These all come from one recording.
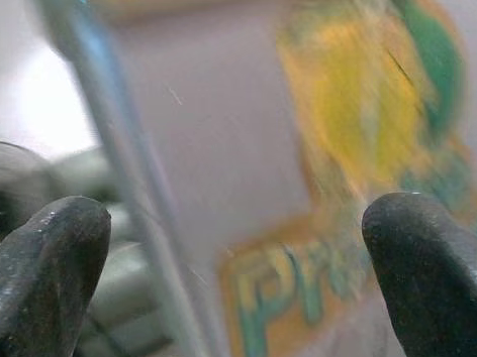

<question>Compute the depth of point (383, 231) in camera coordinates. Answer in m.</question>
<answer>0.090m</answer>
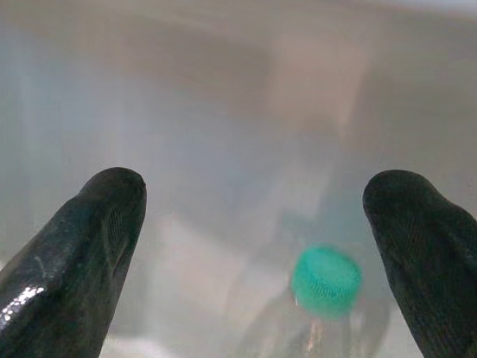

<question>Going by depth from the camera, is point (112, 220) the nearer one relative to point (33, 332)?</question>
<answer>no</answer>
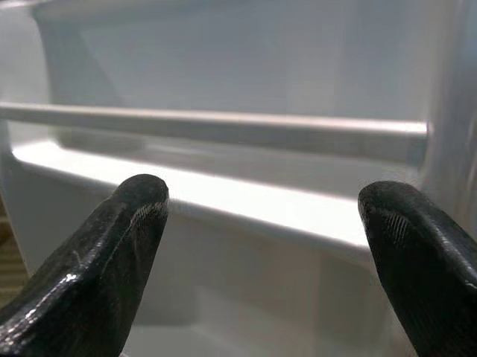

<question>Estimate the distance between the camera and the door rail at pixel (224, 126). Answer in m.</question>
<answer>0.149m</answer>
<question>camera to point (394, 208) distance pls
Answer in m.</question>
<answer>0.080m</answer>
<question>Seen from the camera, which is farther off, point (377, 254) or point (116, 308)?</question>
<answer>point (377, 254)</answer>
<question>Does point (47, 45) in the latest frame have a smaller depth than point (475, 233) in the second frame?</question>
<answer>no</answer>
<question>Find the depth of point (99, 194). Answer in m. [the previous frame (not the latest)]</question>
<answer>0.075m</answer>
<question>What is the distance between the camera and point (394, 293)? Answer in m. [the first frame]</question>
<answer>0.088m</answer>
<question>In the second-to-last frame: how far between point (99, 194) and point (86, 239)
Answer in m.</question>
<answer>0.015m</answer>
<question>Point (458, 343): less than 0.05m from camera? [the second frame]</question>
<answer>no</answer>
